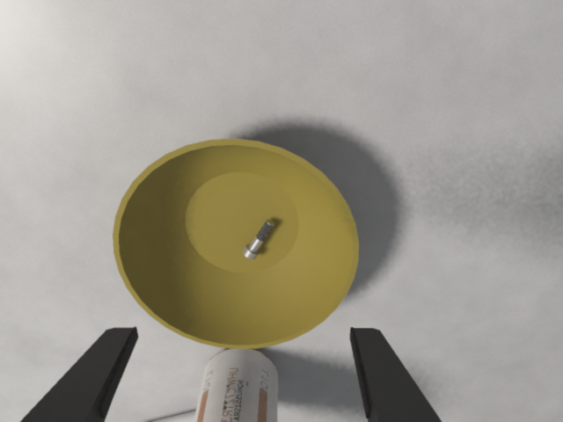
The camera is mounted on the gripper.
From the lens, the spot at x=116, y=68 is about 216 mm away.
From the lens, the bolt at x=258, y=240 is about 247 mm away.
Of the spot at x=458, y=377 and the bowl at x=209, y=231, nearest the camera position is the bowl at x=209, y=231.
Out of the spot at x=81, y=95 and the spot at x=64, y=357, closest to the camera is the spot at x=81, y=95.
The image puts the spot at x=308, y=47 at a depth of 211 mm.
